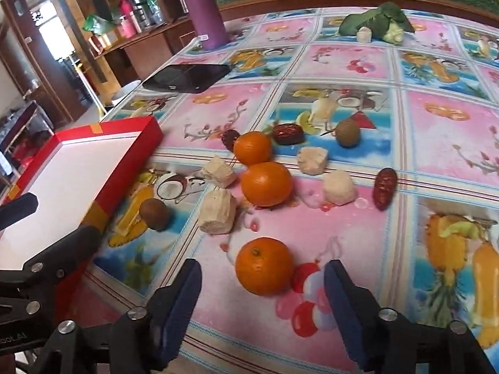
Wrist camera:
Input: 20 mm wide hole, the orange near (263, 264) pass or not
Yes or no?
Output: no
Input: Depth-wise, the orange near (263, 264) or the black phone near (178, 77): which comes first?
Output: The orange is the nearer one.
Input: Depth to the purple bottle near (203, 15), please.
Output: I'd estimate 41.6 cm.
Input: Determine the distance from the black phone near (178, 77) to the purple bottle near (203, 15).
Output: I'd say 18.1 cm.
